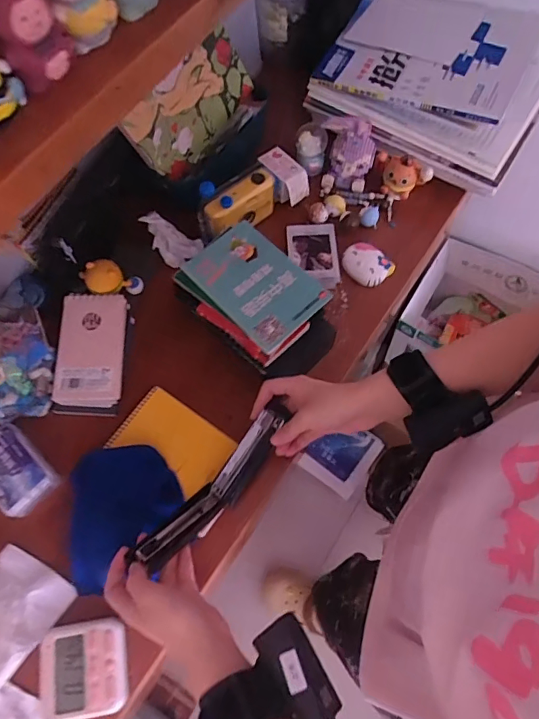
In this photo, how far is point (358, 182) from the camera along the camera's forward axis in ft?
2.219

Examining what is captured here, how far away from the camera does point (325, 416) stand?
18.40 inches

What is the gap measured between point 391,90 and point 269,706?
0.696 m

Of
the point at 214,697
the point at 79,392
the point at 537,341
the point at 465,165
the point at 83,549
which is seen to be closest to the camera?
the point at 214,697

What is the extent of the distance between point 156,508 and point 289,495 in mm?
964

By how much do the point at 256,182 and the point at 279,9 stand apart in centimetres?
30.4

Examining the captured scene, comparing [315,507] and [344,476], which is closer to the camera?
[344,476]

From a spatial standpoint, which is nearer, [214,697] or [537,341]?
[214,697]

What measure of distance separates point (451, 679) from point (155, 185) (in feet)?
2.003

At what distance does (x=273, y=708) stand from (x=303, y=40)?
852 millimetres

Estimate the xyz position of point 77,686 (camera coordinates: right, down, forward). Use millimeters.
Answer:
(-184, 313, 454)

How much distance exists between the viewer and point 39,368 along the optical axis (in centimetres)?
54.3

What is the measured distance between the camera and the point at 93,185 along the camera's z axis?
59.7 centimetres

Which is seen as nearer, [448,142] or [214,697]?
[214,697]

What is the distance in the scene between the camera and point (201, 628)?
372mm

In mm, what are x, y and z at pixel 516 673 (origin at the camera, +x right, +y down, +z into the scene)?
(122, 156, 235)

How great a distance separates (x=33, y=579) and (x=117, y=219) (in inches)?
17.13

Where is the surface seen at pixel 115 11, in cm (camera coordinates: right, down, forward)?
(-9.3, -20.9, 28.5)

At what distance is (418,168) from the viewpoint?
62.3cm

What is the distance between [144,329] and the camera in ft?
2.038

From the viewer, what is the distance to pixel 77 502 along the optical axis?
511mm

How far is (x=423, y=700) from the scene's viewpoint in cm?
36.4

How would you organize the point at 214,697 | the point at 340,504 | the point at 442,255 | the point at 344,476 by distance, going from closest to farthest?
the point at 214,697, the point at 442,255, the point at 344,476, the point at 340,504
